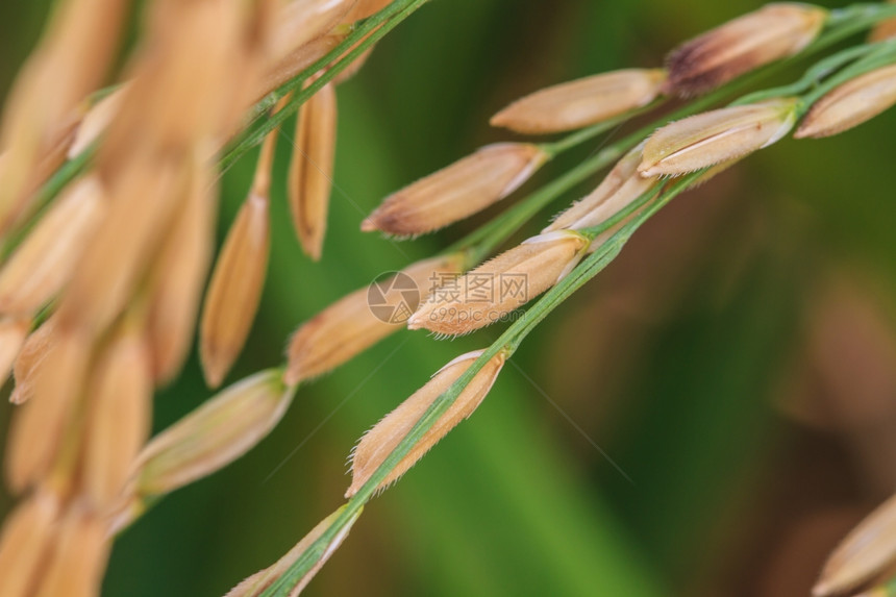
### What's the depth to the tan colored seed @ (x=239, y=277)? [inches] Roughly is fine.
Roughly 2 inches.

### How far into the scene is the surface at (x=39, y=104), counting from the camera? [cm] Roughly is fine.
It's 4 centimetres away.

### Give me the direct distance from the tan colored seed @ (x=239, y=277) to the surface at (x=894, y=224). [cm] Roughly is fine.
roughly 4 centimetres

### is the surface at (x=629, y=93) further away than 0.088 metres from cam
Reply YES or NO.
NO

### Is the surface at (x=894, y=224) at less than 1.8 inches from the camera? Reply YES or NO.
NO

